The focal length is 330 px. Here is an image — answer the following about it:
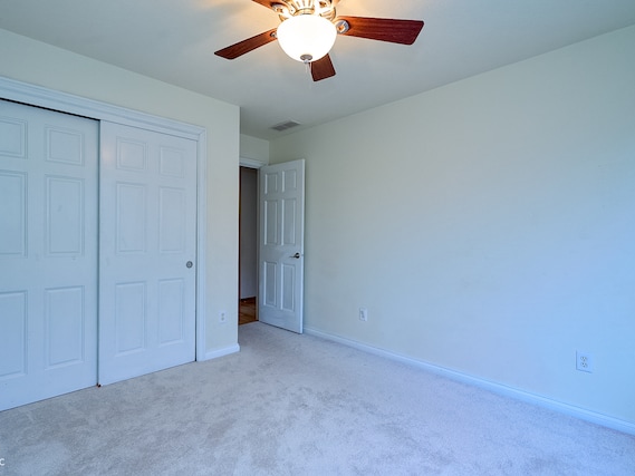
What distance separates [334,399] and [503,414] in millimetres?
1147

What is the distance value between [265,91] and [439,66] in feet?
4.69

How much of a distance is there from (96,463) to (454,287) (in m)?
2.69

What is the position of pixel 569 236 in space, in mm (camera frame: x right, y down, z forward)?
(1701, -8, 2316)

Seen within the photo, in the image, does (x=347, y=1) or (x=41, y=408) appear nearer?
(x=347, y=1)

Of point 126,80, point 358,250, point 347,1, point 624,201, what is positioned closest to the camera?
point 347,1

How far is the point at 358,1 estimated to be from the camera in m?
1.80

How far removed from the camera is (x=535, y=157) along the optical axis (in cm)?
244

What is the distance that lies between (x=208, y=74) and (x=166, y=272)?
1.69 m

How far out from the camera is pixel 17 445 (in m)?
1.78

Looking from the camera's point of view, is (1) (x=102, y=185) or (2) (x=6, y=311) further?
(1) (x=102, y=185)

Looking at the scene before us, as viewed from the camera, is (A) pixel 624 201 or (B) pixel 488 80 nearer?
(A) pixel 624 201

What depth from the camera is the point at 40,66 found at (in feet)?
7.16

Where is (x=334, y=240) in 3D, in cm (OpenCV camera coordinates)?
(18, 3, 376)

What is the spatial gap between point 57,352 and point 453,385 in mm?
3025

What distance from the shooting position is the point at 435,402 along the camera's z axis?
7.97 feet

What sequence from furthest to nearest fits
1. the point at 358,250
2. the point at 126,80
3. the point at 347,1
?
the point at 358,250 → the point at 126,80 → the point at 347,1

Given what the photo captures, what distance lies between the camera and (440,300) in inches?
115

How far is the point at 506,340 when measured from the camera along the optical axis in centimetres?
258

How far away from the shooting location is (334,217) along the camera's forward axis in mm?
3760

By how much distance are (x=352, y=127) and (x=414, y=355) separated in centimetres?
237

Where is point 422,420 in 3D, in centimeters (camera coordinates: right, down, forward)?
(68, 119, 219)

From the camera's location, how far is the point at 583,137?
7.44 feet
